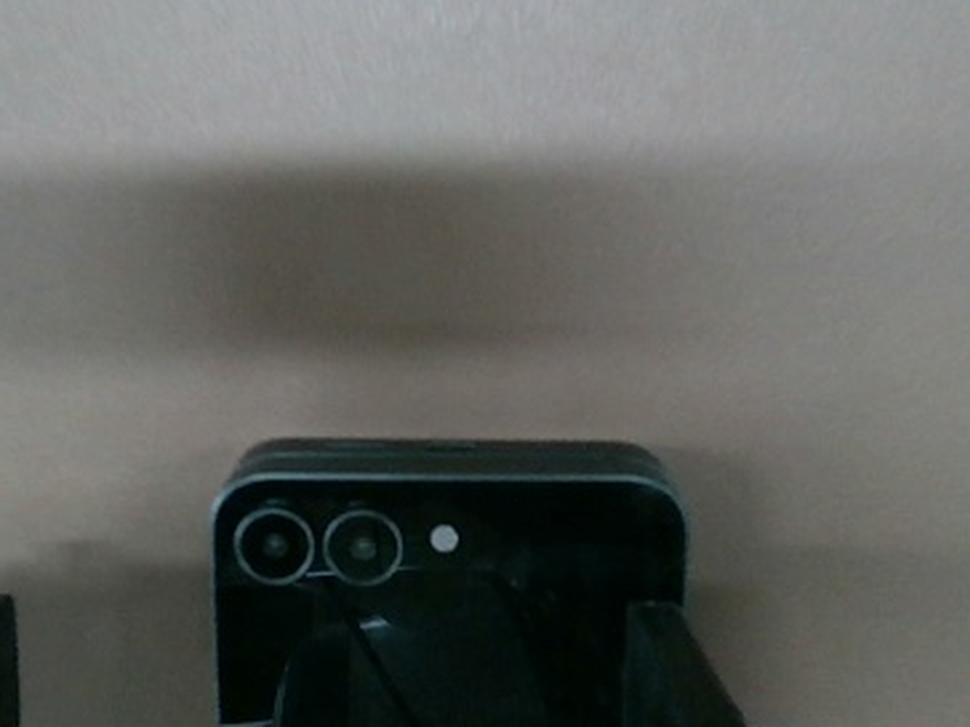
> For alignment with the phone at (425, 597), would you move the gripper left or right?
Right.
